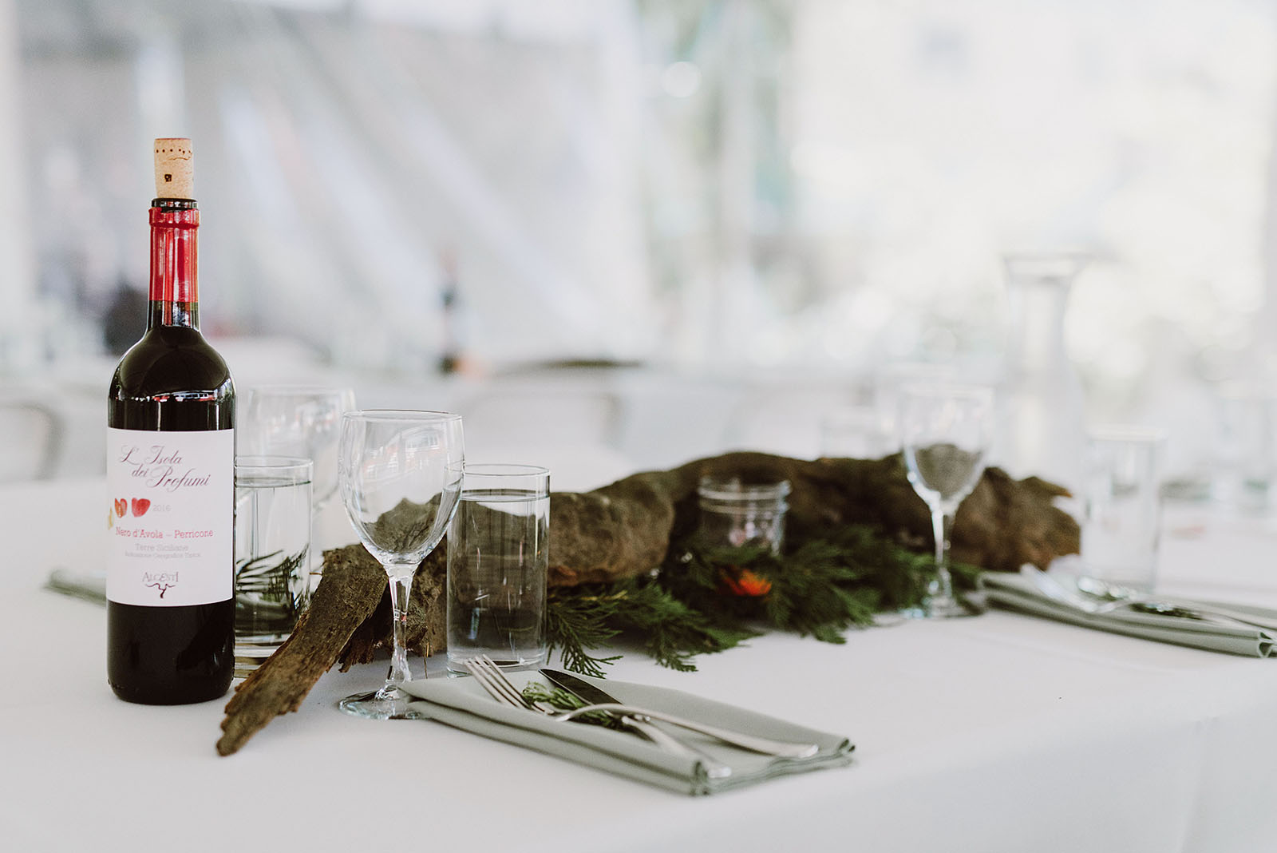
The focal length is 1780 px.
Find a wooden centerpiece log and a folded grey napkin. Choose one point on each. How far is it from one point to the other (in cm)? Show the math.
Wooden centerpiece log: at (638, 548), depth ≈ 127.7 cm
Folded grey napkin: at (630, 744), depth ≈ 94.7 cm
Offset in the image plane ≈ 8.2 cm
Depth offset = 127.7 − 94.7 = 33.0 cm
Straight-line distance = √(offset in the image plane² + depth offset²) = √(8.2² + 33.0²) = 34.0 cm
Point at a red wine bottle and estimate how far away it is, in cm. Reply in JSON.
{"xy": [171, 477], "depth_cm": 103.1}
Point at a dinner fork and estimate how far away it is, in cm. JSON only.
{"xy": [629, 712], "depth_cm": 99.2}
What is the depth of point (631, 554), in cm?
126.6
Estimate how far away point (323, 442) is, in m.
1.385
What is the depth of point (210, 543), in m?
1.037
